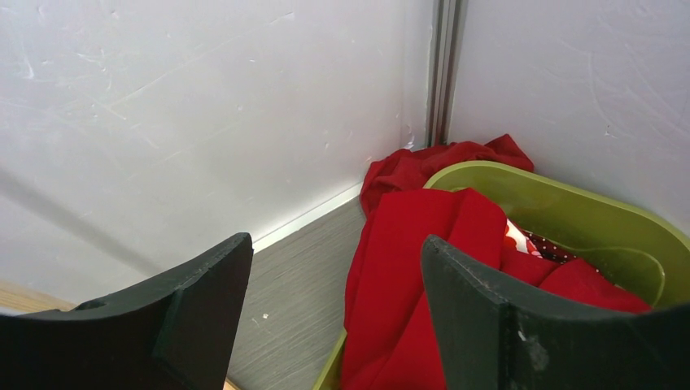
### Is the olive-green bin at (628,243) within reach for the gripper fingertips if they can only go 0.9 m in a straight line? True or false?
true

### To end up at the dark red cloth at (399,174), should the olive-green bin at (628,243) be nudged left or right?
left

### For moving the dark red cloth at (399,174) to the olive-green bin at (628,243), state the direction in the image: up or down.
down

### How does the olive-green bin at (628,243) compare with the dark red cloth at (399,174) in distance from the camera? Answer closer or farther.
closer

